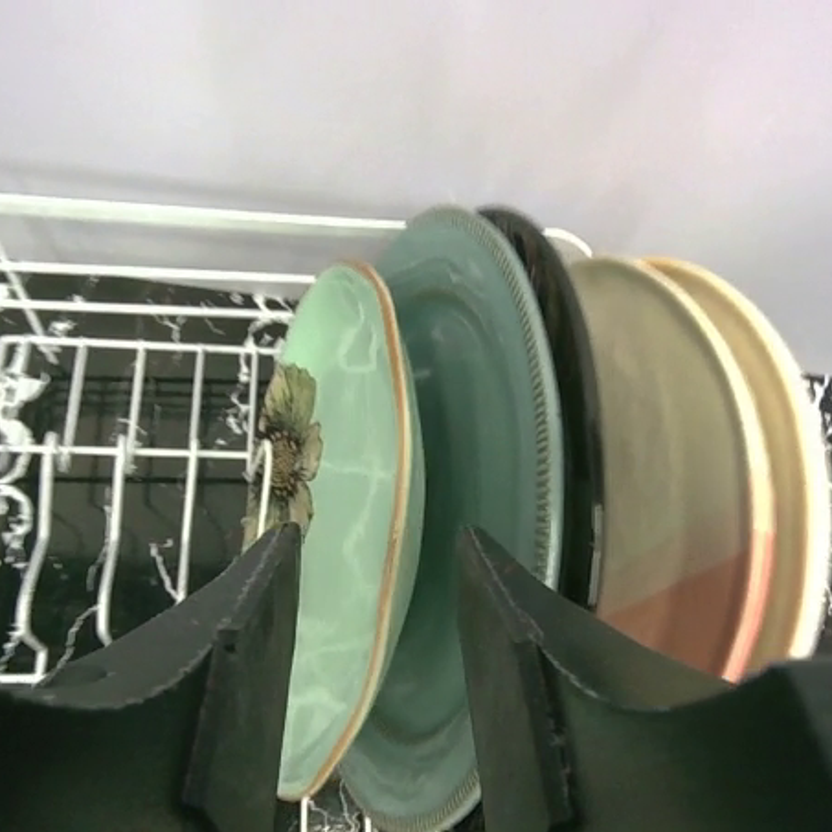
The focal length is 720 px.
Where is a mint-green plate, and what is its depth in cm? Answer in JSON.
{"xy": [469, 313], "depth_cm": 23.3}
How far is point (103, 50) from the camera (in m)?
0.281
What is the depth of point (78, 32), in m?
0.274
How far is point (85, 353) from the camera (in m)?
0.402
